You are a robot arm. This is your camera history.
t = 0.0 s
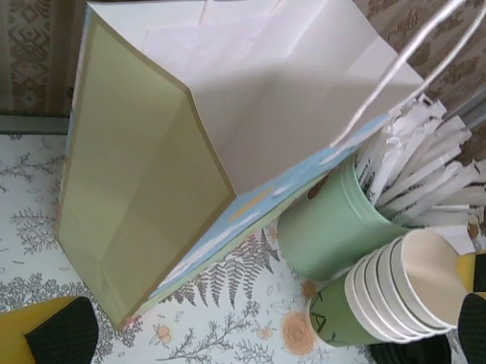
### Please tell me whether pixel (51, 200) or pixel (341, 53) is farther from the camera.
pixel (51, 200)

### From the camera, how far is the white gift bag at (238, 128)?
approx. 41.6 cm

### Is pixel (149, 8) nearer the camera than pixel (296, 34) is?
yes

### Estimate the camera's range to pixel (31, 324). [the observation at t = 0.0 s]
approx. 7.9 cm

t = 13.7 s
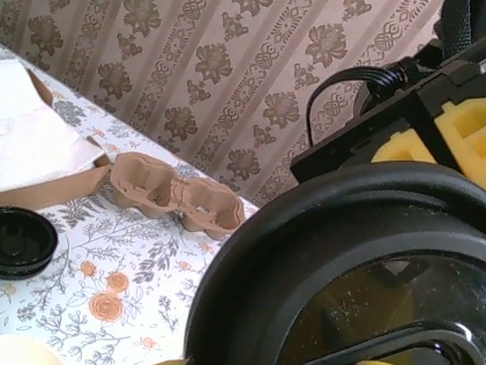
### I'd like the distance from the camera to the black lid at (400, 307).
approx. 8.6 cm

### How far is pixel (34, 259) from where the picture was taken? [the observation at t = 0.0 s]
approx. 35.3 cm

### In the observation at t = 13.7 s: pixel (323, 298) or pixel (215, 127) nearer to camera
pixel (323, 298)

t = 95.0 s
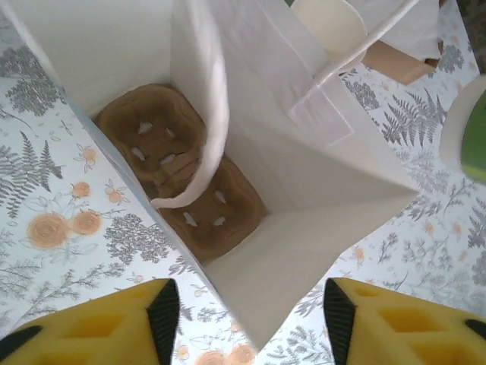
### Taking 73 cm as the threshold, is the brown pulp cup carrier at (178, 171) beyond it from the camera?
no

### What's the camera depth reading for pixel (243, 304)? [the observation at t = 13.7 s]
approx. 8.7 cm

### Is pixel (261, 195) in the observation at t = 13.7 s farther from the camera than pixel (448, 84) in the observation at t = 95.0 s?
yes

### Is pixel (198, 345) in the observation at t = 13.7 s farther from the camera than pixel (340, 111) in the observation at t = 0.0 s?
no

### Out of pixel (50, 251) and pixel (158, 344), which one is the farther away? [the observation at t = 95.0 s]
pixel (50, 251)

